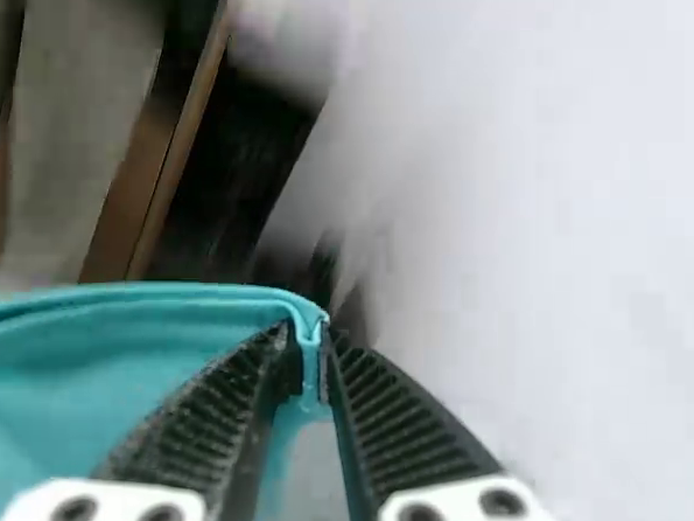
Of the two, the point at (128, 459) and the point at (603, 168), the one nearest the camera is the point at (128, 459).
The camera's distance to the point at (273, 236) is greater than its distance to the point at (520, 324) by 855 mm.
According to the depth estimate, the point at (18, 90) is 656 mm from the camera.
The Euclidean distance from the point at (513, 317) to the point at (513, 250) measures 100 mm.
